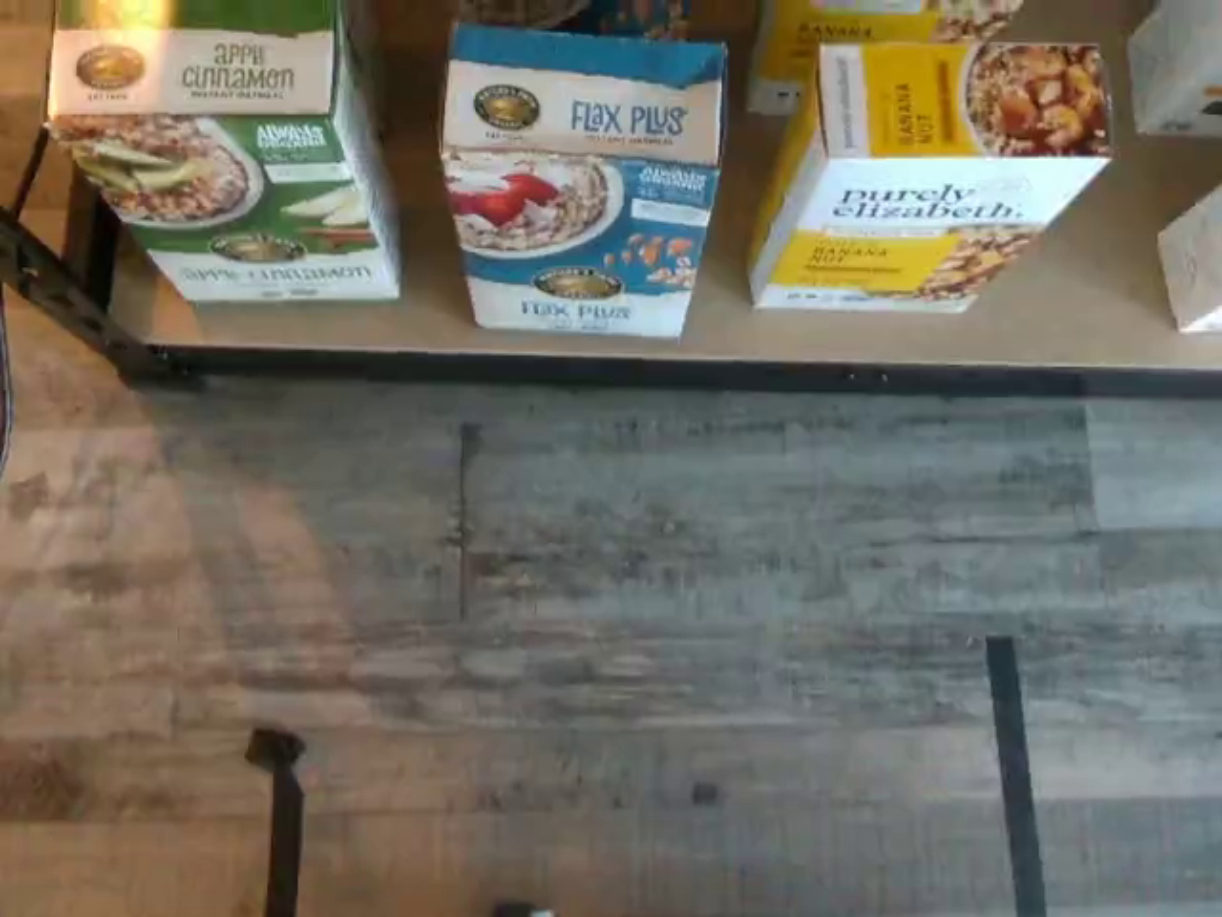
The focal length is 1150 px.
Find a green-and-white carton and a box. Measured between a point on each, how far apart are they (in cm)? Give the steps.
Green-and-white carton: pixel (214, 115), depth ~ 50.0 cm
Box: pixel (940, 153), depth ~ 51.6 cm
Offset in the image plane ~ 31.7 cm
Depth offset = 51.6 - 50.0 = 1.6 cm
Total distance = sqrt(offset in the image plane**2 + depth offset**2) = sqrt(31.7**2 + 1.6**2) = 31.7 cm
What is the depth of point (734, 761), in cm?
72.7
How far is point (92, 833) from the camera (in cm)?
70.8
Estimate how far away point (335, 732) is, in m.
0.724
